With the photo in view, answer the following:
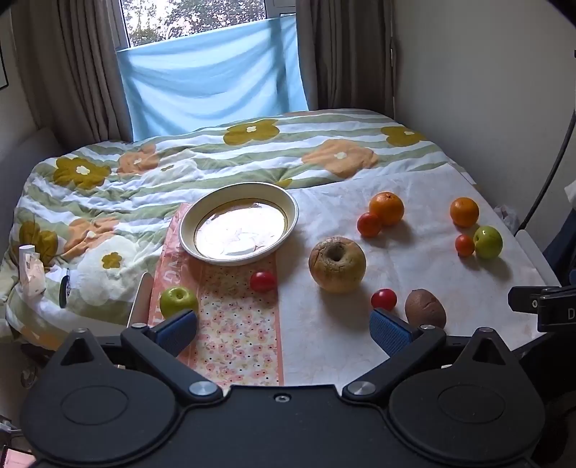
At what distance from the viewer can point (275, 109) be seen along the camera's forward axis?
5.164ft

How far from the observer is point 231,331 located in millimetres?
329

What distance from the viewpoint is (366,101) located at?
1.441 meters

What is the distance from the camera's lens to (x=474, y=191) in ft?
1.536

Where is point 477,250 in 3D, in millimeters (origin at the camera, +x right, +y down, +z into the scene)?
(316, -1, 351)

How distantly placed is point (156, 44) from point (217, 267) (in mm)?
1569

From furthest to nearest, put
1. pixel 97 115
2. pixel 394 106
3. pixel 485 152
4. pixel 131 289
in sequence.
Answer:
pixel 394 106 > pixel 97 115 > pixel 485 152 > pixel 131 289

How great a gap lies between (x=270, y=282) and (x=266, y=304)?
0.031m

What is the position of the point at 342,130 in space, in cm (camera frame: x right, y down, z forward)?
(27.8, -55.3, 113.5)

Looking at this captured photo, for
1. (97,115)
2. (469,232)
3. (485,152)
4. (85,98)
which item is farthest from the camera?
(97,115)

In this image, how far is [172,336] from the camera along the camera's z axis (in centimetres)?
11.4

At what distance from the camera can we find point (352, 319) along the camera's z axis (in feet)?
1.060

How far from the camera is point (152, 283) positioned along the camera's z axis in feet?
1.231

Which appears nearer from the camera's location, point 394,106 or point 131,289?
point 131,289

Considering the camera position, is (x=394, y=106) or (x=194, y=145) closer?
(x=194, y=145)

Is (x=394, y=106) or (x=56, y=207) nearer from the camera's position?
(x=56, y=207)

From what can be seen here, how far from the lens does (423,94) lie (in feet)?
3.570

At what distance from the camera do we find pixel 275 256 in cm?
40.8

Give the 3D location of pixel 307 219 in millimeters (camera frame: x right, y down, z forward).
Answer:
(43, -53, 460)

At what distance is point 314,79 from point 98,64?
1.286 metres

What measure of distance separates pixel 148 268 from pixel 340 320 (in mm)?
564

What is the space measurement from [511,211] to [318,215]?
0.882 metres

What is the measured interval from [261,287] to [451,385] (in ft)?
1.011
